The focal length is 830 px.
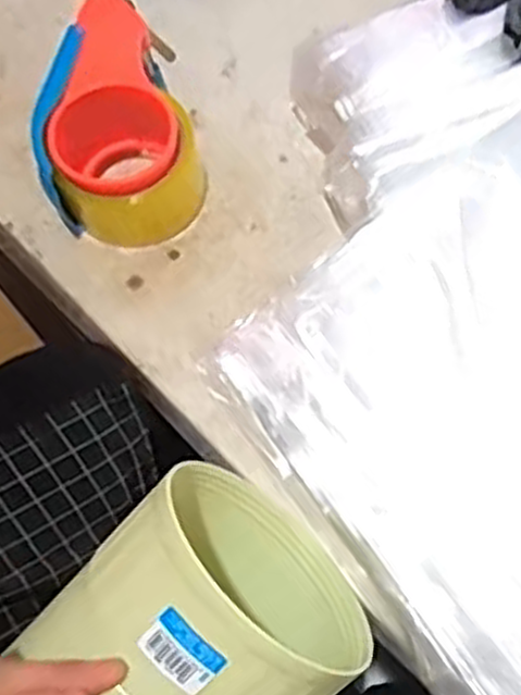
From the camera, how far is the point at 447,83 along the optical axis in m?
0.557

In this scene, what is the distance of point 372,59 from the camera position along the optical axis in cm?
56.8

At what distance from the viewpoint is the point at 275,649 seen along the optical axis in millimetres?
348

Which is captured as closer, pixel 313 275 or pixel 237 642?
pixel 237 642

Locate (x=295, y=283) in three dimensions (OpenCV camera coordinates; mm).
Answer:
(23, -37, 527)

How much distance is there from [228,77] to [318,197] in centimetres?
11.9

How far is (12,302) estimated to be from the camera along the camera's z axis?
592 mm

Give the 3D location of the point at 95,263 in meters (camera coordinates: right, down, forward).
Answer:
(-0.105, -0.051, 0.582)

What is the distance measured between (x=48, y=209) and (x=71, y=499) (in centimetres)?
21.8

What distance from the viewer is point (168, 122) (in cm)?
55.5

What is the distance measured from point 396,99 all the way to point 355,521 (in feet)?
0.882

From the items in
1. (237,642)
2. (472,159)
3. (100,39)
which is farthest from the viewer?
(100,39)

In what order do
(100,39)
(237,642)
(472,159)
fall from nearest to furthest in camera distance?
(237,642) → (472,159) → (100,39)

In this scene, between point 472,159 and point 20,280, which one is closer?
point 472,159

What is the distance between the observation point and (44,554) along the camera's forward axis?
18.53 inches

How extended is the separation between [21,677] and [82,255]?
31.7 cm

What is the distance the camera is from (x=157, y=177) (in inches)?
21.63

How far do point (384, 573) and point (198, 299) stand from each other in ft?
0.722

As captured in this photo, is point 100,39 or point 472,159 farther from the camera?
point 100,39

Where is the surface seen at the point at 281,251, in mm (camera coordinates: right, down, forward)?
(16, -61, 575)

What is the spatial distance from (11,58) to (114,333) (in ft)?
0.812

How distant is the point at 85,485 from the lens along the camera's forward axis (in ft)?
1.586

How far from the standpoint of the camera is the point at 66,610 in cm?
40.2
